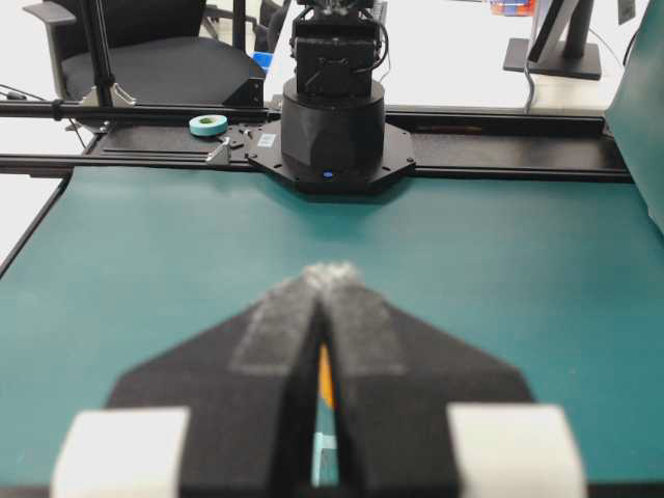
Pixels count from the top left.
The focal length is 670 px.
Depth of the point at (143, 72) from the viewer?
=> I'd estimate 161.0 centimeters.
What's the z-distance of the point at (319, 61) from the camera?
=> Somewhere near 68.4 centimeters.
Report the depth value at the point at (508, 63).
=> The camera is 119.8 centimeters from the point at (508, 63).
